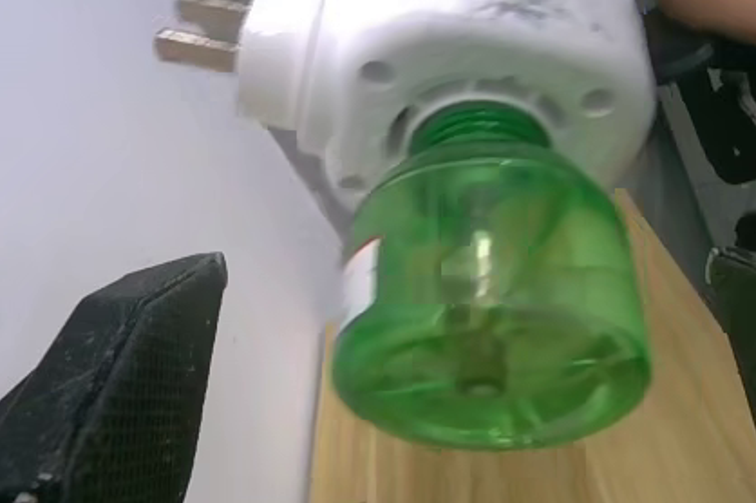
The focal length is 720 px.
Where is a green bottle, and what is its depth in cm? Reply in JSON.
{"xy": [494, 330], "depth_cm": 8.8}
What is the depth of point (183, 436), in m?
0.084
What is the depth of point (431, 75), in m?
0.109
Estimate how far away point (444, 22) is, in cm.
10.5
